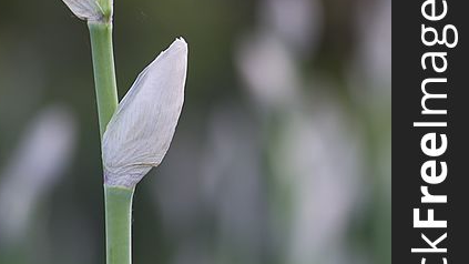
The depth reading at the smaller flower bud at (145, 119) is 0.541 m.
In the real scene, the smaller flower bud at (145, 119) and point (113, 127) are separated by 0.012 m, point to point.
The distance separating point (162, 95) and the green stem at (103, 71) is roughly 0.034 m.
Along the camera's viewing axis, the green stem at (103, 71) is 0.521 m out.
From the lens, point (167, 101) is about 0.551 m away.
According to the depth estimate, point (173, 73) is 0.556 m from the camera.
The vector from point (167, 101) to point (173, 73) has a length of 0.010 m.
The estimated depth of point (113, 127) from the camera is 0.534 m.
